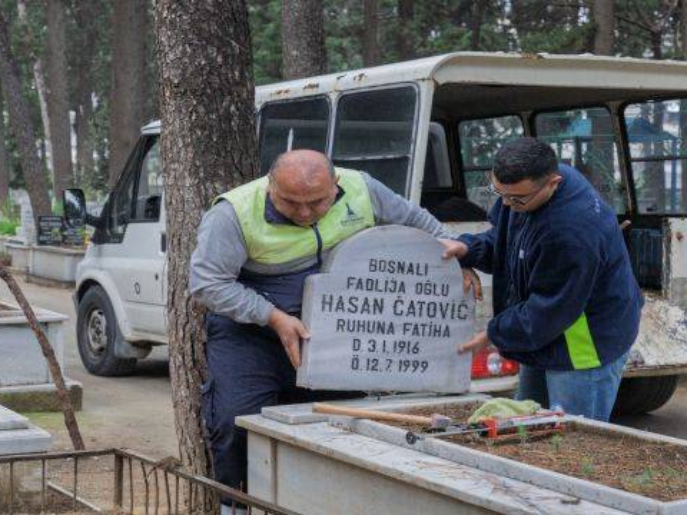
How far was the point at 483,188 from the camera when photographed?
33.0ft

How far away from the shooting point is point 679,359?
846 centimetres

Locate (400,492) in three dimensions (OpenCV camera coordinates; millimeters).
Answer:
(160, 668, 3751)

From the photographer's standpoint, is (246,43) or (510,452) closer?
(510,452)

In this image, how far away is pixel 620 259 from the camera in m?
4.83

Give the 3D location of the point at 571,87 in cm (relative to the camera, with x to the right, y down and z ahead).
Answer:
(147, -109, 850)

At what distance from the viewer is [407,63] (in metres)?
8.02

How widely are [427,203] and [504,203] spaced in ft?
16.1

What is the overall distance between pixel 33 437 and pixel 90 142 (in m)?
46.8

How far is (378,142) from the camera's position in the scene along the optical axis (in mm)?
8099

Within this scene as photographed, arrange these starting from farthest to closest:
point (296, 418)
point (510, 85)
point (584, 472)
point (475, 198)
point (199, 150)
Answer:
1. point (475, 198)
2. point (510, 85)
3. point (199, 150)
4. point (296, 418)
5. point (584, 472)

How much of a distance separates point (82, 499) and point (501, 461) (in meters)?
3.34

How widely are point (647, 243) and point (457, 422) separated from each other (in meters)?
5.27

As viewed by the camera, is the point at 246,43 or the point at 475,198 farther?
the point at 475,198

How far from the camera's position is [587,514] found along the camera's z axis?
326 centimetres

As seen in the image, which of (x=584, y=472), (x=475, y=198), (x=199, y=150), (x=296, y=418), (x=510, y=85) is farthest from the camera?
(x=475, y=198)

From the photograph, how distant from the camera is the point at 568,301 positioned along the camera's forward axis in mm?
4595

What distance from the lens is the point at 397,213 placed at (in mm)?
5067

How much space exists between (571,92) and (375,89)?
168 centimetres

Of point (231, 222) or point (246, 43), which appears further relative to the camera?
point (246, 43)

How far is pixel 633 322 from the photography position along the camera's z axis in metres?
4.91

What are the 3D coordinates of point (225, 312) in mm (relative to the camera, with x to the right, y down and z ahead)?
(-406, 189, 4562)

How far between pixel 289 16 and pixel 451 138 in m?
4.37
